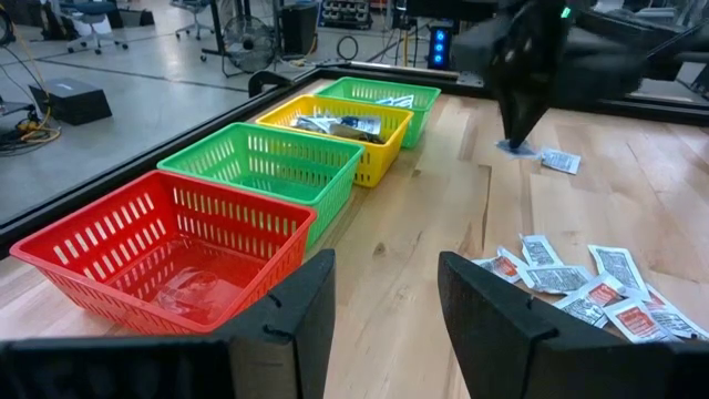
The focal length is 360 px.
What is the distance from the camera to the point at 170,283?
0.283 meters

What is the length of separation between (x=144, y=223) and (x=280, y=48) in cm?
462.2

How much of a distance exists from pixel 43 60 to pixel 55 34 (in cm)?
85.6

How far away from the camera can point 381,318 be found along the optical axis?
0.862 feet

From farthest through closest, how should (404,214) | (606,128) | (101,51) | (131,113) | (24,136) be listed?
(101,51) → (131,113) → (24,136) → (606,128) → (404,214)

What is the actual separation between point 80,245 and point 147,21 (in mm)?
6388

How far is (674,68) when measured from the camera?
2.939 feet

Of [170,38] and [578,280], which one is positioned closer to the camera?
[578,280]

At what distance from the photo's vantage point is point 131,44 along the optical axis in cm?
458.3

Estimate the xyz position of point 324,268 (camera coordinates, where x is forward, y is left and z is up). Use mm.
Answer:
(90, 8, -16)

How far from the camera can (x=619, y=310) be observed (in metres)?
0.264

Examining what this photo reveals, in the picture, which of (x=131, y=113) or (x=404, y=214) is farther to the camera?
(x=131, y=113)

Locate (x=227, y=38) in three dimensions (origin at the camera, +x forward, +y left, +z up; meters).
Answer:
(3.833, 1.400, 1.780)

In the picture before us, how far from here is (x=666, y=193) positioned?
0.430 meters

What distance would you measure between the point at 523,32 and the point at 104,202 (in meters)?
0.377

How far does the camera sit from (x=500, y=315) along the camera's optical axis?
0.228ft

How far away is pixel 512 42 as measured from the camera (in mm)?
326

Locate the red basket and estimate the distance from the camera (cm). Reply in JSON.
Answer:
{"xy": [166, 255], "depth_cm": 30.7}
